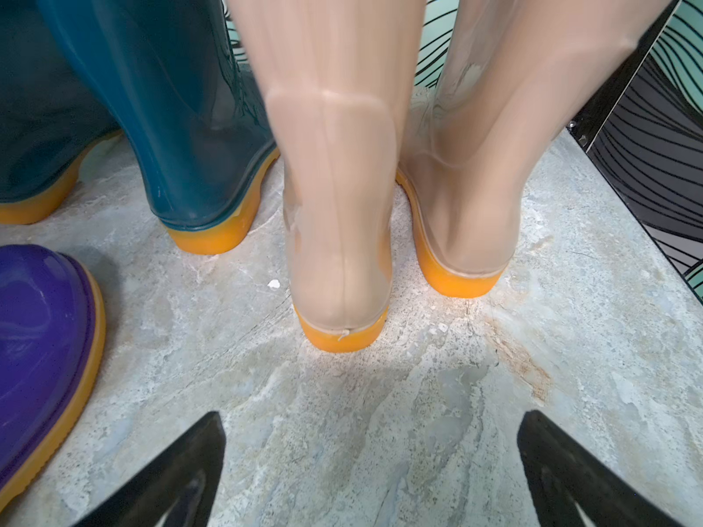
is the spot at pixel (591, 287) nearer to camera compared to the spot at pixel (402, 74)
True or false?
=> False
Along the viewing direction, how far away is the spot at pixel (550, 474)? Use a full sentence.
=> Along the camera's viewing axis, the spot at pixel (550, 474) is 0.08m out.
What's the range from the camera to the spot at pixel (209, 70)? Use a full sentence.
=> The spot at pixel (209, 70) lies at roughly 0.19m from the camera.
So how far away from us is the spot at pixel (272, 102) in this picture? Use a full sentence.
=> The camera depth at the spot at pixel (272, 102) is 0.08m.
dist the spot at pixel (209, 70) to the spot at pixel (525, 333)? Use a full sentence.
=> The spot at pixel (525, 333) lies at a distance from the spot at pixel (209, 70) of about 0.26m.
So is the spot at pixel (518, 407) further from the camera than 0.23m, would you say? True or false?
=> False
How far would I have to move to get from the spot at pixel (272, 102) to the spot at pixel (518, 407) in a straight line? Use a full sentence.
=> The real-world distance between the spot at pixel (272, 102) and the spot at pixel (518, 407) is approximately 0.19m.
